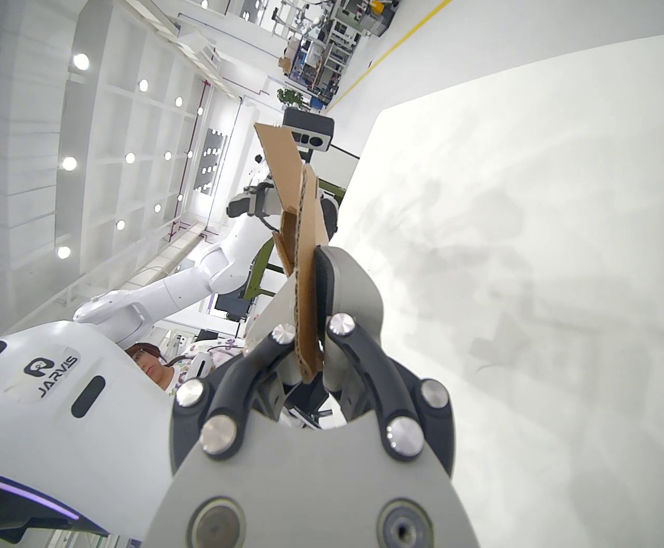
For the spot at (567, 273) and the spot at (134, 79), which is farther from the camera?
The spot at (134, 79).
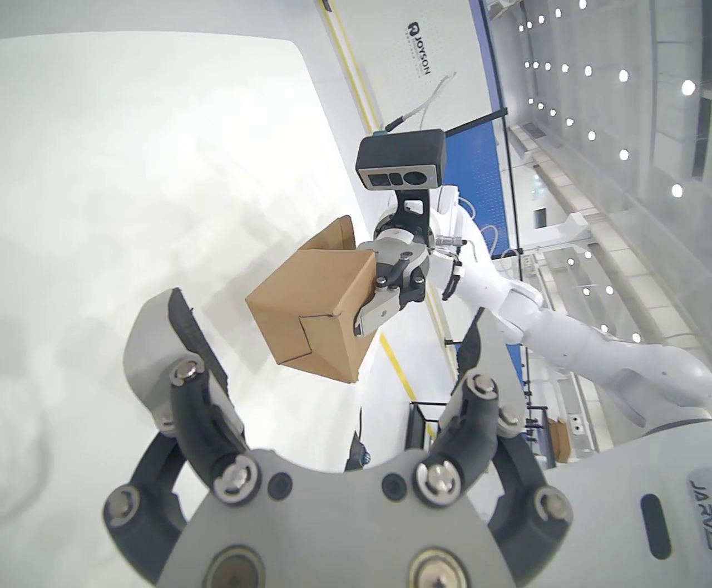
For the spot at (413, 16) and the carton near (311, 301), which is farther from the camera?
The spot at (413, 16).
